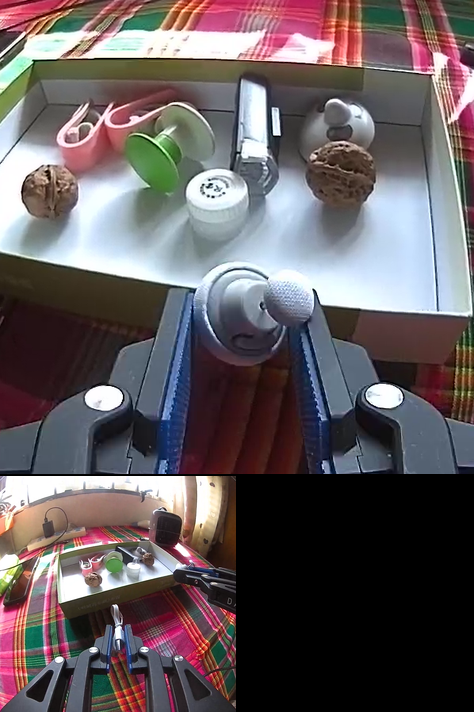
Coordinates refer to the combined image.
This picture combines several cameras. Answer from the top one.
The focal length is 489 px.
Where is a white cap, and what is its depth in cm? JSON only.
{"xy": [215, 200], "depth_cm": 20.5}
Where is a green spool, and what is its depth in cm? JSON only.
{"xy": [162, 147], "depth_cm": 21.5}
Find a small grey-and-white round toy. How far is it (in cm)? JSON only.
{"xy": [242, 330], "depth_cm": 10.9}
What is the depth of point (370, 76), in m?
0.246
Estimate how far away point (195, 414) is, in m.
0.158
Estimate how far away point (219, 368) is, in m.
0.171
